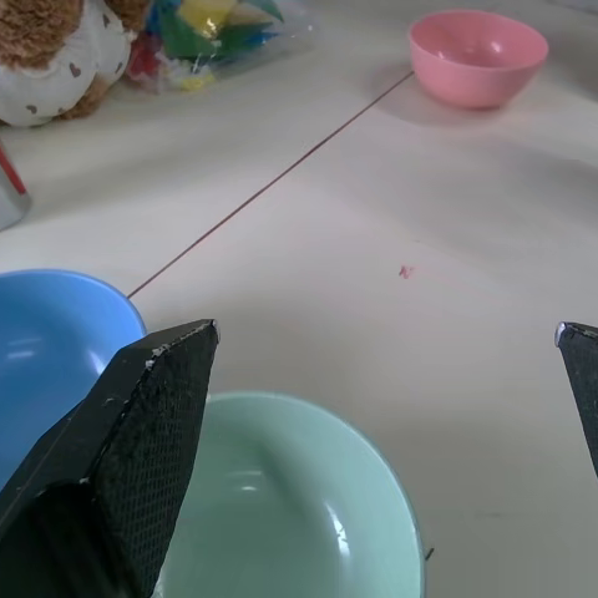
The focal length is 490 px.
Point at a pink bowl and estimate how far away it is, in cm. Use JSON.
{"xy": [479, 55], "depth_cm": 46.5}
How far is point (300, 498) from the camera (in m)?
0.207
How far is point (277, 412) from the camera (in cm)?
19.4
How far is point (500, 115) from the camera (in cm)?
44.2
